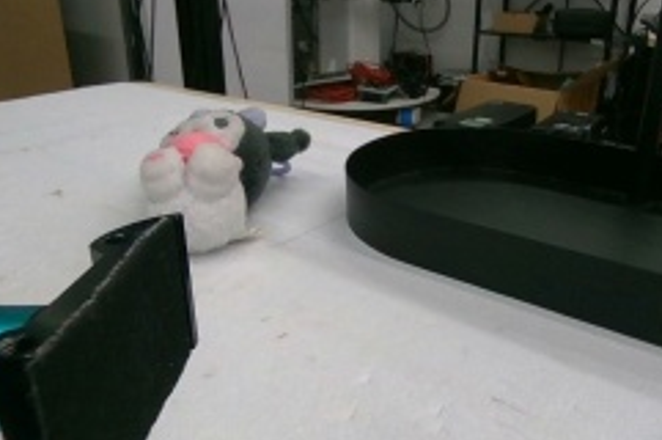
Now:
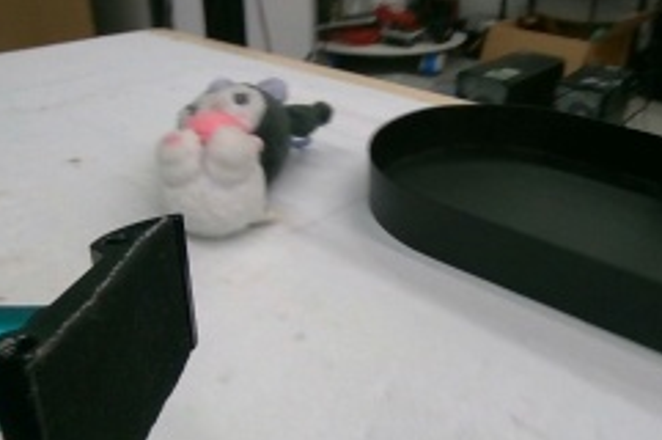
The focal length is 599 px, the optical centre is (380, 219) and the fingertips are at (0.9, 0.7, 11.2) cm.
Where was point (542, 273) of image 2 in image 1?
[517, 270]
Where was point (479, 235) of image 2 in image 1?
[455, 237]
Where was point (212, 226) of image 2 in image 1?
[195, 240]
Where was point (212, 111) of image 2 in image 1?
[194, 132]
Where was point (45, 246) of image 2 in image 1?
[28, 266]
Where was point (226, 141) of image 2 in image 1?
[207, 156]
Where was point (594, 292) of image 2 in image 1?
[569, 284]
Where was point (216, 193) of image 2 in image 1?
[198, 207]
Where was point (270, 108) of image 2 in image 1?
[250, 132]
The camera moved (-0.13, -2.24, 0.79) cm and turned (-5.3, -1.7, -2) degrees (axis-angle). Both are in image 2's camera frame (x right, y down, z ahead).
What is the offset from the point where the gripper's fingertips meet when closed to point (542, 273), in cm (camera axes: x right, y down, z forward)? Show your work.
Match in image 1: (517, 270)
Lens distortion: small
Corrected for the turn = (517, 270) rotated by (5.3, 1.7, 2) degrees = (534, 220)
Parallax in y = 220 - 273 = -53 px
Pixels from centre = 220 - 219 = 1 px
Depth = (focal length × move down - pixels from centre × move ahead) / parallax = (599 × (-2.24) - 1 × 0.79) / (-53) = (-1341.76 - 0.79) / (-53) = -1342.55 / (-53) = 25.3 cm
Right of the camera = (x - centre x) × depth / focal length = (542 - 380) × 25.3 / 599 = 6.8 cm
Down from the camera = (y - centre y) × depth / focal length = (273 - 219) × 25.3 / 599 = 2.3 cm
From the fingertips = (right, down, depth) - fingertips = (6.8, 2.3, 25.3) - (0.9, 0.7, 11.2) = (5.9, 1.6, 14.1) cm
Between the fingers? no
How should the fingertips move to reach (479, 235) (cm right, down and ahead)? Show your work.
Match in image 1: (455, 237)
Lens distortion: small
Corrected for the turn = (455, 237) rotated by (5.3, 1.7, 2) degrees = (474, 184)
Parallax in y = 184 - 235 = -51 px
Pixels from centre = 184 - 219 = -35 px
Depth = (focal length × move down - pixels from centre × move ahead) / parallax = (599 × (-2.24) - (-35) × 0.79) / (-51) = (-1341.76 - (-27.65)) / (-51) = -1314.11 / (-51) = 25.8 cm
Right of the camera = (x - centre x) × depth / focal length = (479 - 380) × 25.8 / 599 = 4.3 cm
Down from the camera = (y - centre y) × depth / focal length = (235 - 219) × 25.8 / 599 = 0.7 cm
From the fingertips = (right, down, depth) - fingertips = (4.3, 0.7, 25.8) - (0.9, 0.7, 11.2) = (3.4, 0.0, 14.6) cm
Between the fingers? no
